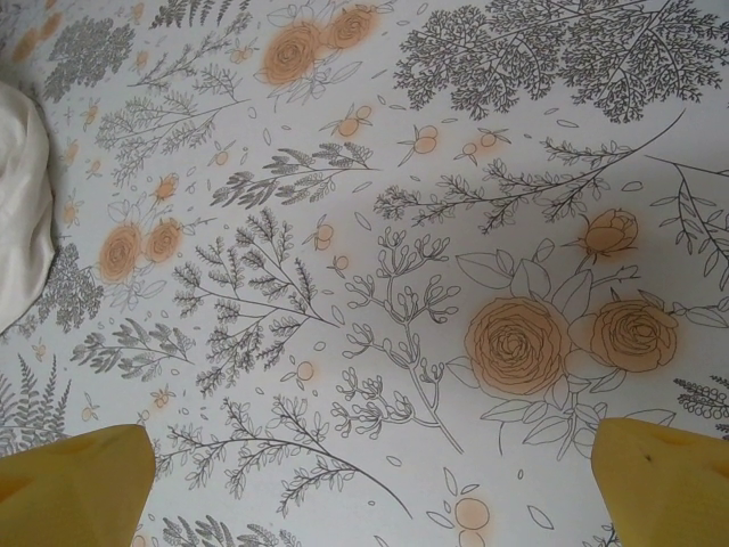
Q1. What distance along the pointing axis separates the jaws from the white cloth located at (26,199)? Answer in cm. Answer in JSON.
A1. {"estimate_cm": 26.5}

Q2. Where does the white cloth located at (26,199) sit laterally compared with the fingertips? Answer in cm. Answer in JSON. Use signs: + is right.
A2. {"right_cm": -26.3}

